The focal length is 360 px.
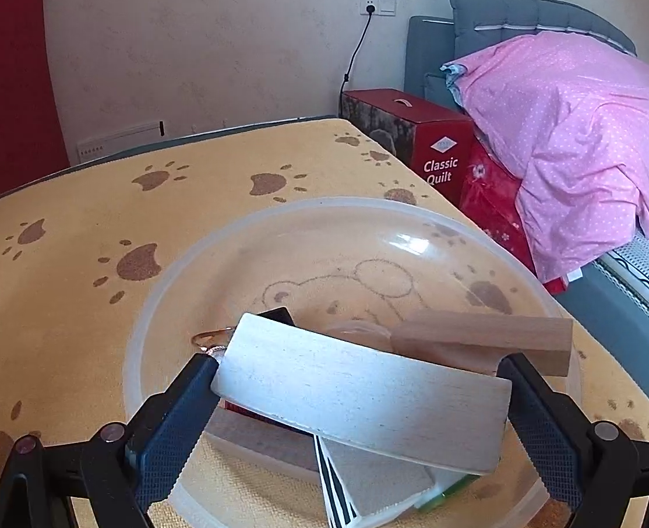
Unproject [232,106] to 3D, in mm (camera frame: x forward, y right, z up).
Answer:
(1366, -397, 647)

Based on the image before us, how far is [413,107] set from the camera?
121.2cm

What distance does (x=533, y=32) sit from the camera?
48.81 inches

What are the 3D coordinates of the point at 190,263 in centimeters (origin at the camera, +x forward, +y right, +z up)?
(20.0, -7.8, 0.0)

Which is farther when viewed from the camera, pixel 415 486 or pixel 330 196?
pixel 330 196

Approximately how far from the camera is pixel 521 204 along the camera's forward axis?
101.8 centimetres

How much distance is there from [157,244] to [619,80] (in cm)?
140.4

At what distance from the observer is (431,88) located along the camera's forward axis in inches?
52.89

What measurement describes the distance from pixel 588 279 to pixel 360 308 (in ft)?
3.21

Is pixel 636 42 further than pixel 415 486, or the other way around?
pixel 636 42

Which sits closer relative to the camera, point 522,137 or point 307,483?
point 307,483

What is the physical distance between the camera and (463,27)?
120.3 centimetres

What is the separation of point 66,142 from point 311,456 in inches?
64.54

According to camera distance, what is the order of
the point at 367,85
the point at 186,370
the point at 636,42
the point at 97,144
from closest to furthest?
1. the point at 186,370
2. the point at 97,144
3. the point at 367,85
4. the point at 636,42

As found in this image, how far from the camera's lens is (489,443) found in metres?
0.09

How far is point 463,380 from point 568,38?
1654 millimetres

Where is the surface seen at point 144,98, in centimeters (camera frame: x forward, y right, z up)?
(122.0, -75.1, 66.0)

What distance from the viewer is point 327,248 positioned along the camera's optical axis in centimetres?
25.6

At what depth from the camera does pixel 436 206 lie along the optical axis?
310 mm

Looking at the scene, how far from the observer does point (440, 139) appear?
112.9 cm

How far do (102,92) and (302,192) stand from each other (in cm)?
135.3

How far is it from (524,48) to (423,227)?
146.6cm

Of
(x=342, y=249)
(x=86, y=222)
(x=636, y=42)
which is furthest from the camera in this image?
(x=636, y=42)
